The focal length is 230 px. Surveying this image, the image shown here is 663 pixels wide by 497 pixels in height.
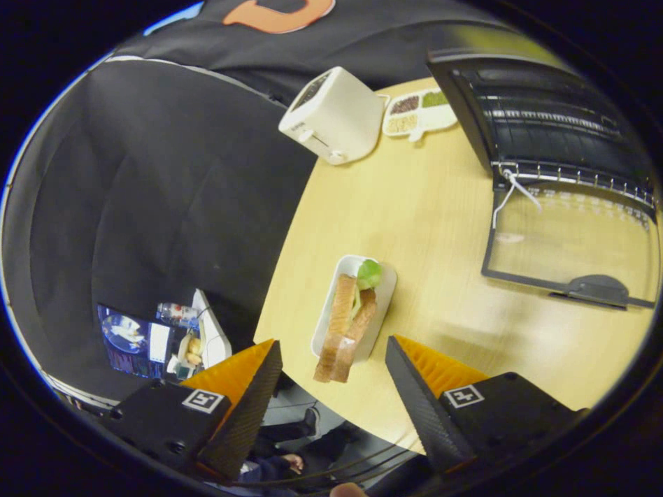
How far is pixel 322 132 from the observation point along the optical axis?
351mm

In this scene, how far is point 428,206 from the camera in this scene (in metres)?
0.308

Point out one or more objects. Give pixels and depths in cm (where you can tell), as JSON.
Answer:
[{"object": "screen", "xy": [135, 340]}, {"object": "white oblong plate", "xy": [387, 292], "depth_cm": 29.5}, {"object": "toaster oven", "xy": [543, 116]}, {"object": "dark handle", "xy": [593, 289]}, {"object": "wooden table", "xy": [440, 207], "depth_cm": 29.3}, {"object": "white divided dish", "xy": [418, 112]}]

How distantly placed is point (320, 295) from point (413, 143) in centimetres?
37.4

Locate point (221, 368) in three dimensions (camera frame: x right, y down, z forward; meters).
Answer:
(-0.061, 0.075, 0.095)

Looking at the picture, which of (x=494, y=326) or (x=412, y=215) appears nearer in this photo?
(x=494, y=326)

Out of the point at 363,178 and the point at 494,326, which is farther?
the point at 363,178

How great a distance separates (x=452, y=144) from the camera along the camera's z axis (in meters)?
0.305

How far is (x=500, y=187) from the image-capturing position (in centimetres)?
21.5

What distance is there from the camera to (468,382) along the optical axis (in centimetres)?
7.3

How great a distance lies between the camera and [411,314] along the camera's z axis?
0.275 metres

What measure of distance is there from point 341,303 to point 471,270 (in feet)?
0.557

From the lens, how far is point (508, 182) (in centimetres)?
20.1

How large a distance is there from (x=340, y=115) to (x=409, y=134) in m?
0.135

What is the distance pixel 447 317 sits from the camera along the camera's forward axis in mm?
240

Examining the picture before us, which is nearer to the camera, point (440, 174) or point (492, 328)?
point (492, 328)

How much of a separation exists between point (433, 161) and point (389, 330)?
12.32 inches

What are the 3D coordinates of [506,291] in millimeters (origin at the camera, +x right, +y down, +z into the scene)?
(204, 57, 198)
